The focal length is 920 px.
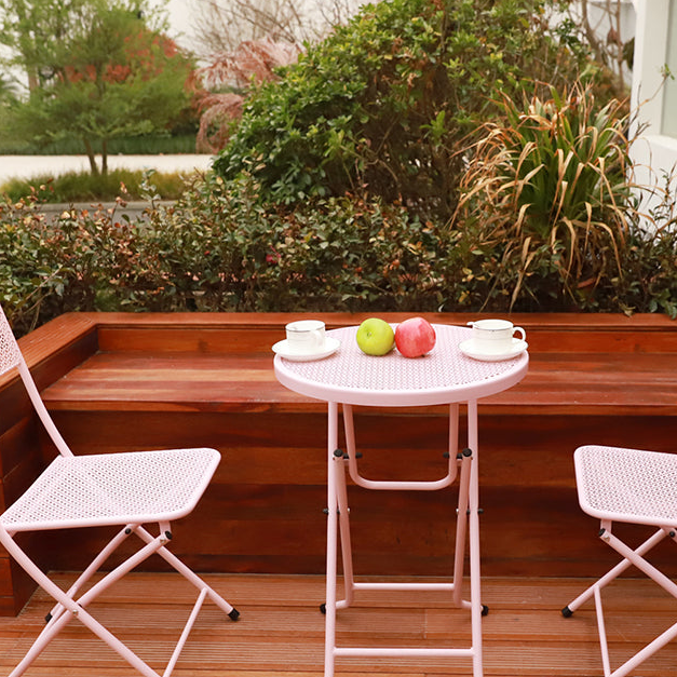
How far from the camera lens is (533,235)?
11.1ft

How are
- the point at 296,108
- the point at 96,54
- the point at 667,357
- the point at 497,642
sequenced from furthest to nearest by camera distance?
the point at 96,54, the point at 296,108, the point at 667,357, the point at 497,642

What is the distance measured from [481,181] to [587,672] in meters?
1.80

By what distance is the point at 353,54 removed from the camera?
4568 mm

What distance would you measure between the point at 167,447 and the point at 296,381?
2.97 feet

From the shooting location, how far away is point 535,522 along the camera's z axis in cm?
274

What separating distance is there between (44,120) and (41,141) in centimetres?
191

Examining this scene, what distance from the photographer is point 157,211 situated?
3689mm

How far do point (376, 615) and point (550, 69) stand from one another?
13.2ft

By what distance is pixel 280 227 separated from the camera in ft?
12.0

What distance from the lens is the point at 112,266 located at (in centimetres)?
360

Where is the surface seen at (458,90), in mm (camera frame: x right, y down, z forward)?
(617, -1271, 4734)

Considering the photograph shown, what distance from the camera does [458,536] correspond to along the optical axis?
2.42m

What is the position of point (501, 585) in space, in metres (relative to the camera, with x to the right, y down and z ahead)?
(0.49, 0.74, 2.73)

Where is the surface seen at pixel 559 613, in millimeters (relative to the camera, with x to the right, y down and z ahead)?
(629, 783, 2562)

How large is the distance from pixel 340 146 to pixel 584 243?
5.10ft

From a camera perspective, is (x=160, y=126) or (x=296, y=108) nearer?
(x=296, y=108)

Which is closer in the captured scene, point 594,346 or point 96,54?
point 594,346

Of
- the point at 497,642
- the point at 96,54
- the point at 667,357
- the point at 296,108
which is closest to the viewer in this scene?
the point at 497,642

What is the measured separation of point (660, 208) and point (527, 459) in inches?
58.0

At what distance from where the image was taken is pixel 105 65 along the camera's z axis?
12.2m

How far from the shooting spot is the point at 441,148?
476 centimetres

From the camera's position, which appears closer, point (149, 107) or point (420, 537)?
point (420, 537)
